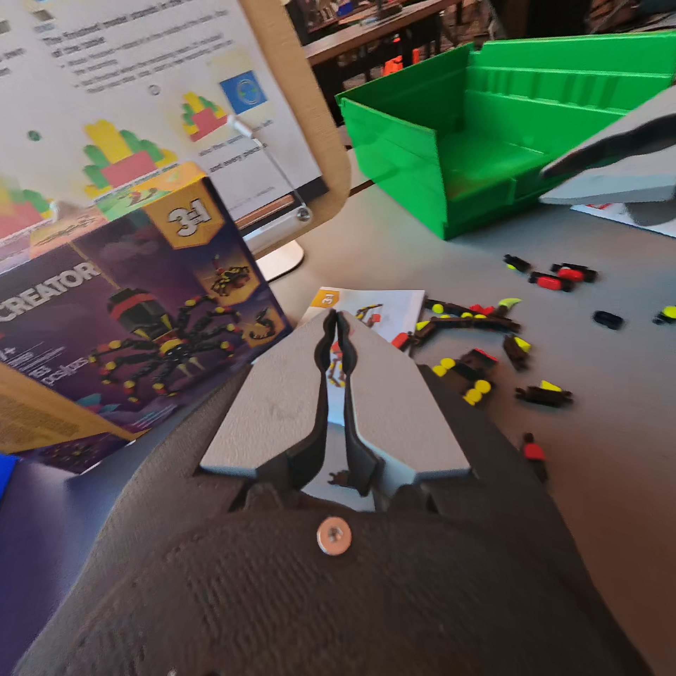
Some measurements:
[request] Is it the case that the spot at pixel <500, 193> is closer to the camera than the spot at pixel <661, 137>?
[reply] no
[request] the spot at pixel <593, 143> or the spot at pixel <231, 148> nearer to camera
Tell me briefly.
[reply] the spot at pixel <593, 143>
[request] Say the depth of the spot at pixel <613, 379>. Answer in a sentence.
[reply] The spot at pixel <613, 379> sits about 169 millimeters away.
